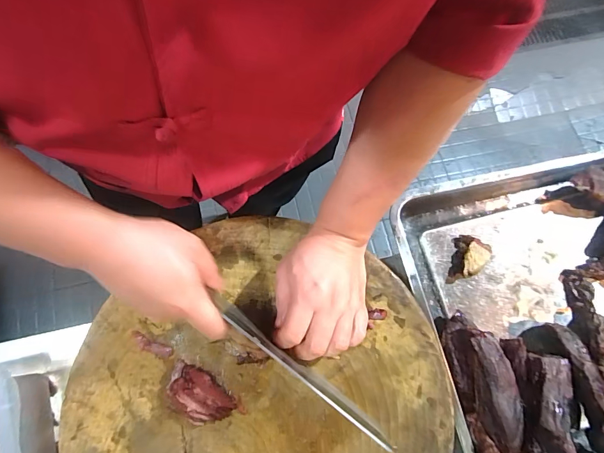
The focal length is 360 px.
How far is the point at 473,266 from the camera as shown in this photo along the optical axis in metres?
0.502

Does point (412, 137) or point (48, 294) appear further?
point (48, 294)

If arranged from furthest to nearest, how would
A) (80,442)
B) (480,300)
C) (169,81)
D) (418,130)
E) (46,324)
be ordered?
(46,324), (480,300), (80,442), (418,130), (169,81)

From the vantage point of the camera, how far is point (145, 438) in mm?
376

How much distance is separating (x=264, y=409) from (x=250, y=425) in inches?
0.85

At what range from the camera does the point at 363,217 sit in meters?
0.357

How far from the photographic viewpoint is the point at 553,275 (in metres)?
0.534

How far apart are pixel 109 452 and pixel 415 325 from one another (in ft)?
1.154

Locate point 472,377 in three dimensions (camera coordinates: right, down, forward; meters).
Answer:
(0.207, 0.184, 0.451)

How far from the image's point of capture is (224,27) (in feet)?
0.660

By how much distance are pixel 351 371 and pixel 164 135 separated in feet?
1.031

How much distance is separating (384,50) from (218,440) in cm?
40.2

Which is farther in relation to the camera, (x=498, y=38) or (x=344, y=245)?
(x=344, y=245)

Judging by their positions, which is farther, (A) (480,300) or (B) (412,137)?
(A) (480,300)

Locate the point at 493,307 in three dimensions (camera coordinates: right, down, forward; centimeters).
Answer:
(26.1, 11.0, 50.8)

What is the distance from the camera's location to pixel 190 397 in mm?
373

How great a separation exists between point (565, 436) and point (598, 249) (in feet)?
0.886

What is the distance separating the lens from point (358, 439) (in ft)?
1.277

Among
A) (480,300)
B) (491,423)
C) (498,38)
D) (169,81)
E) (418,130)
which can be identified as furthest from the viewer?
(480,300)

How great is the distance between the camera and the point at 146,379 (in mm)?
392

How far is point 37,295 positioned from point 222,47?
57.81 inches

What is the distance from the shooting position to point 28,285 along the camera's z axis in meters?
1.314

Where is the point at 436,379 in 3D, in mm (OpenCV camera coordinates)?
(147, 167, 402)
